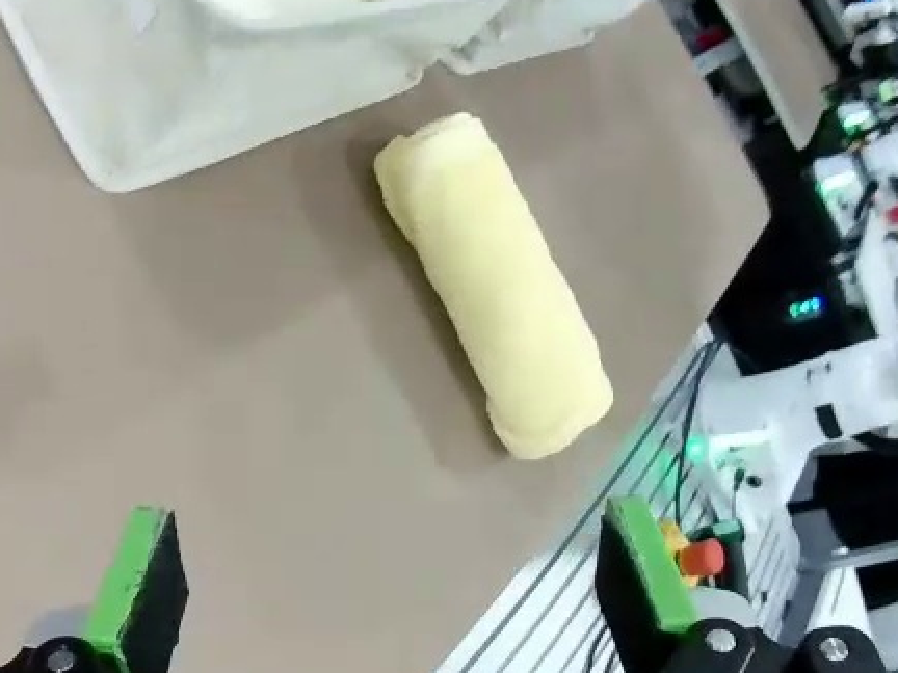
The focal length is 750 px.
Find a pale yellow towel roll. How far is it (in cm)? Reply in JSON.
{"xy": [452, 196], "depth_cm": 43.5}
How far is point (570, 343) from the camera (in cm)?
44.1
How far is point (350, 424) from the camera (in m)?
0.41
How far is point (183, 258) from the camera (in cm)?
37.5
